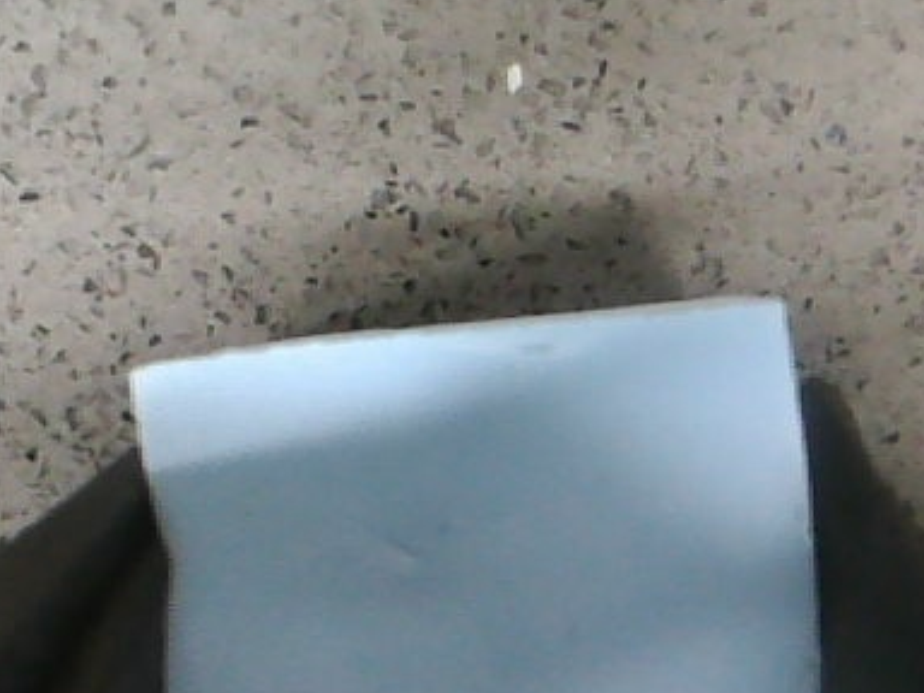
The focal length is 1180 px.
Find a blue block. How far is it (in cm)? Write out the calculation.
Position in the image: (480, 595)
Edges: (170, 658), (817, 597)
Size in the image = √((817 − 170)² + (658 − 597)²) = 650 px
Real size ≈ 5.6 cm
Distance = focal length × real size ÷ size in the image = 1180 × 5.6 ÷ 650 = 10.2 cm
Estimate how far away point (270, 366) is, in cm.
10.4
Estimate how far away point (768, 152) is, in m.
0.163
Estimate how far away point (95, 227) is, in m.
0.162
